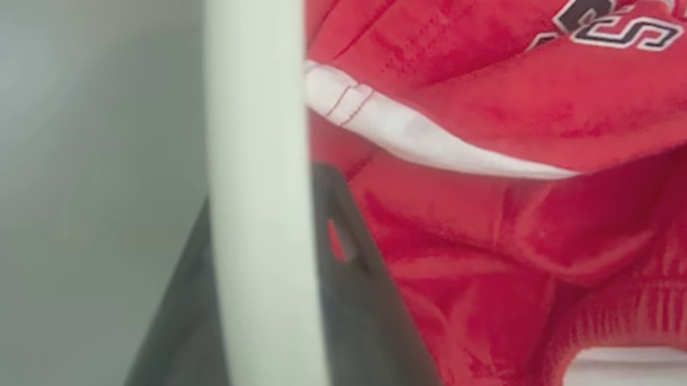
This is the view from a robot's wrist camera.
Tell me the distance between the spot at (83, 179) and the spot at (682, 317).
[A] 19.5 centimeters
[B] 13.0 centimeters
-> [A] 19.5 centimeters
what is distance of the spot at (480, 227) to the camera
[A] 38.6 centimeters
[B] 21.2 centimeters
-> [B] 21.2 centimeters
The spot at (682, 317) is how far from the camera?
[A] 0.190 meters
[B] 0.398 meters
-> [A] 0.190 meters
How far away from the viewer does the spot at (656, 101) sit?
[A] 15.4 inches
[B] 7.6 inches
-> [B] 7.6 inches
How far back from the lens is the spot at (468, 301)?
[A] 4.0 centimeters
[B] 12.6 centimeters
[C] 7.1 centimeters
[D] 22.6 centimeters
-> [D] 22.6 centimeters
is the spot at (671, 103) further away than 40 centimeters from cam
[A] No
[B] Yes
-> [A] No
